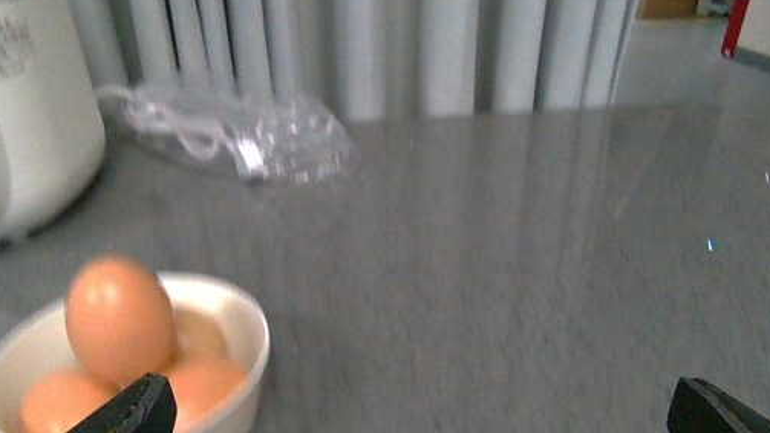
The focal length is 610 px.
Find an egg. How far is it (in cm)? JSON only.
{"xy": [118, 303], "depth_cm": 27.4}
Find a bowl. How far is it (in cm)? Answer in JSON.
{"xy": [35, 348], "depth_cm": 30.7}
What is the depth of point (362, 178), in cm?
68.2
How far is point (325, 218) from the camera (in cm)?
58.4
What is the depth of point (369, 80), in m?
0.700
